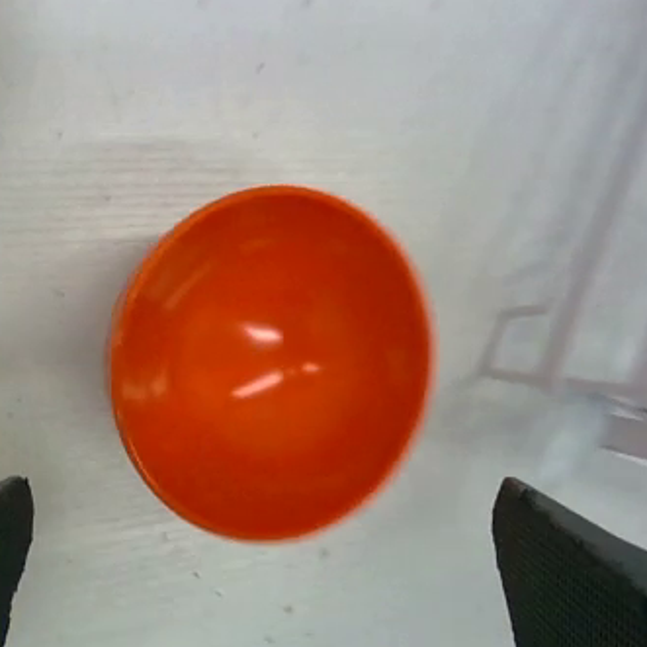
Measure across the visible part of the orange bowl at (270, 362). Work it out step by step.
Real size ~ 11.4 cm
Opposite edges: (270, 186), (270, 540)
Size in the image = 540 - 186 = 354 px
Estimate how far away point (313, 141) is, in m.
0.31
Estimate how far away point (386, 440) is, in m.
0.28
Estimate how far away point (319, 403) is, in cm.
29.1
